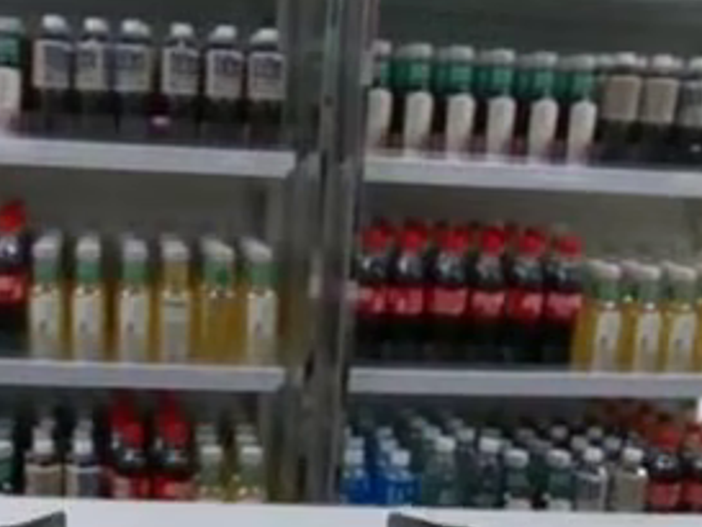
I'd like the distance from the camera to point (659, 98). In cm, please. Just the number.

164

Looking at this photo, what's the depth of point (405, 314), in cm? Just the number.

151

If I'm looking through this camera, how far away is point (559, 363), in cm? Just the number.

161

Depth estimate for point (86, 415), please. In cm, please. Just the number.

153

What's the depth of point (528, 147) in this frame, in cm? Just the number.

159

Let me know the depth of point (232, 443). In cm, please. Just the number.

152

